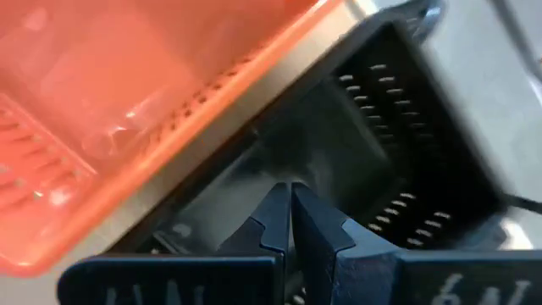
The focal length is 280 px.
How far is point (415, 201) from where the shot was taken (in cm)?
24.2

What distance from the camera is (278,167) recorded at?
8.81 inches

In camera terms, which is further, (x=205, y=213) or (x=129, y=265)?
(x=205, y=213)

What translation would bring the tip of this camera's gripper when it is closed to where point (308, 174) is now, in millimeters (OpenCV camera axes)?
(22, 0, 123)

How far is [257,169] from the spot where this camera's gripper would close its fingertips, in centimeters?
11.2

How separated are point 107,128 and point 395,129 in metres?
0.21

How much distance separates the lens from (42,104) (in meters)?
0.18

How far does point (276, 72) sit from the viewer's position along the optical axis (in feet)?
0.69

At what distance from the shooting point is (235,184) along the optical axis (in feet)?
0.71

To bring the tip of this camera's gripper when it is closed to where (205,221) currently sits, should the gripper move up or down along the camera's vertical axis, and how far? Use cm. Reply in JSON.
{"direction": "down", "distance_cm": 3.4}

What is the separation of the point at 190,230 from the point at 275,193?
14.0 cm

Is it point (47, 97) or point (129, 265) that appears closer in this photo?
point (129, 265)

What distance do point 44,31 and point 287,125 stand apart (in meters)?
0.18

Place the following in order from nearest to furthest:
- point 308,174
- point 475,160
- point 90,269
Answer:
point 90,269
point 475,160
point 308,174

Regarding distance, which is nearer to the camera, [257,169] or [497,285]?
[497,285]

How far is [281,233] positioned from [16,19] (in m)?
0.22

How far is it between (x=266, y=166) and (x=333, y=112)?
7.2cm

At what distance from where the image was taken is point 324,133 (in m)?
0.23

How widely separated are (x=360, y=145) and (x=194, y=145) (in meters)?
0.14

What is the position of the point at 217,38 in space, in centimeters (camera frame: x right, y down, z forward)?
(-3.8, -8.3, 19.9)

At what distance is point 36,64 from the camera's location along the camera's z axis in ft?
0.59

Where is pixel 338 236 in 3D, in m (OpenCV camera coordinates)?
(0.016, 0.019, 0.064)

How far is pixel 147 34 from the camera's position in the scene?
0.19m

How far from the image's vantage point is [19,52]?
0.579 feet

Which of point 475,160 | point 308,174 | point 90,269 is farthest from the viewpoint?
point 308,174

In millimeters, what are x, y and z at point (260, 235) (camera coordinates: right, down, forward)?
(-2, 19, 65)

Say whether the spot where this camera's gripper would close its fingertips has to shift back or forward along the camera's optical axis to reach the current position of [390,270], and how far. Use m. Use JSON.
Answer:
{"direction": "back", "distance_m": 0.072}
